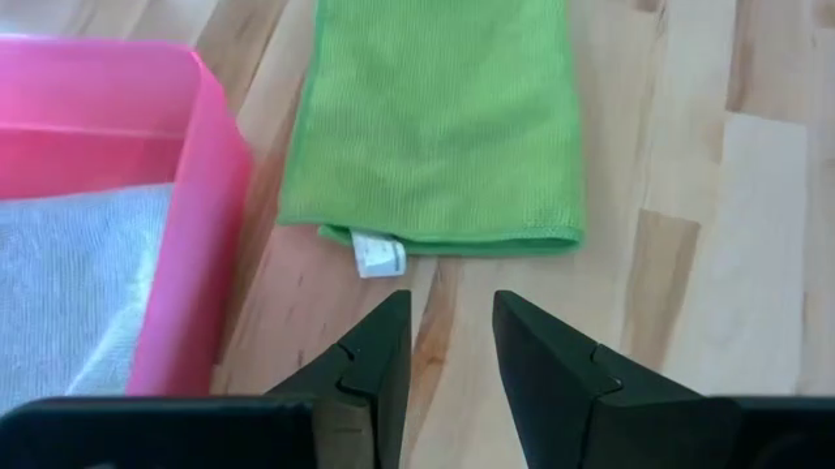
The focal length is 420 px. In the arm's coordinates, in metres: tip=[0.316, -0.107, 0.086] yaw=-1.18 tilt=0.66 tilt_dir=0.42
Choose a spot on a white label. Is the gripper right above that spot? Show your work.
White label: at (376, 255)
Going straight down, the gripper lands at: (447, 339)
Offset right in the picture ≈ -0.035 m
Offset up in the picture ≈ 0.039 m
Picture right, in the arm's axes = (cos(yaw), sin(yaw)) = (cos(-1.18), sin(-1.18)) = (0.381, -0.925)
Picture up, in the arm's axes = (-sin(yaw), cos(yaw)) = (0.925, 0.381)
Move = offset right × picture right + offset up × picture up = -0.035 × (0.381, -0.925) + 0.039 × (0.925, 0.381) = (0.023, 0.047) m
Goal = tip + move = (0.316, -0.107) + (0.023, 0.047) = (0.339, -0.060) m
Length of the move = √(0.023² + 0.047²) = 0.052 m
Lined up (within 0.02 m)? 0.052 ≥ 0.02, so no
